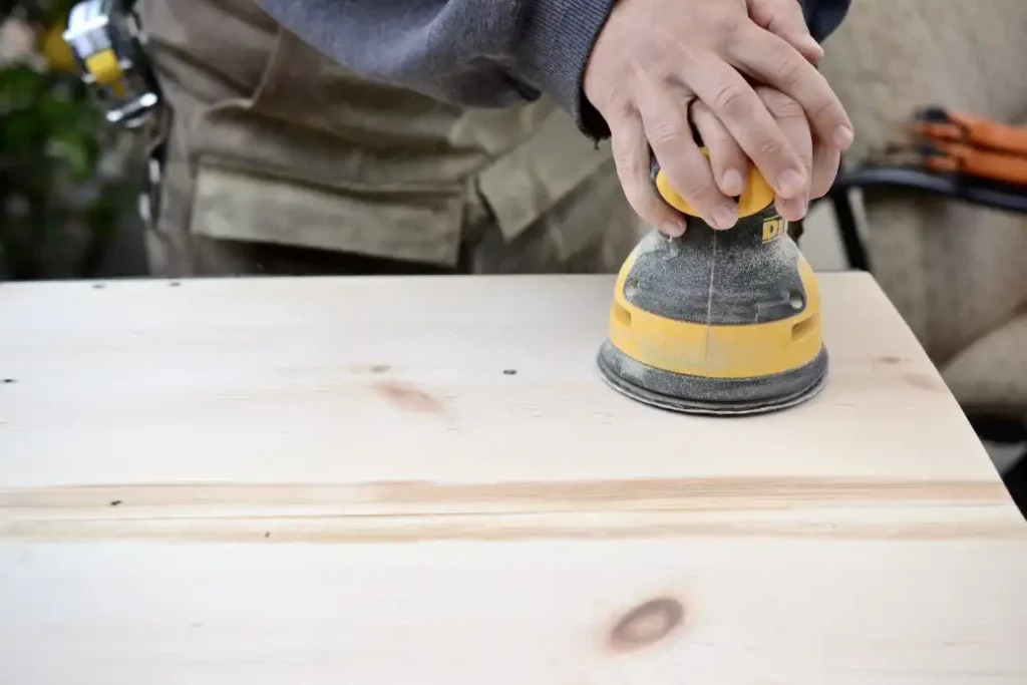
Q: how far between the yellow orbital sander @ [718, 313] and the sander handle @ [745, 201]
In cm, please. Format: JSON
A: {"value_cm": 6.8}
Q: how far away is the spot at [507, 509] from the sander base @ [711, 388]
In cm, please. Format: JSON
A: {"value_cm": 14.9}
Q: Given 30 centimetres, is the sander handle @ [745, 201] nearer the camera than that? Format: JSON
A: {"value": false}
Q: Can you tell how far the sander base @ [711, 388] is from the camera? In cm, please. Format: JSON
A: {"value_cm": 78.7}
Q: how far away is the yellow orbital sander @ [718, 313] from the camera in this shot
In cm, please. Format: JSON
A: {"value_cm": 77.9}
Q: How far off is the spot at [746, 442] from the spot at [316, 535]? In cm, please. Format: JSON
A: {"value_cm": 24.0}
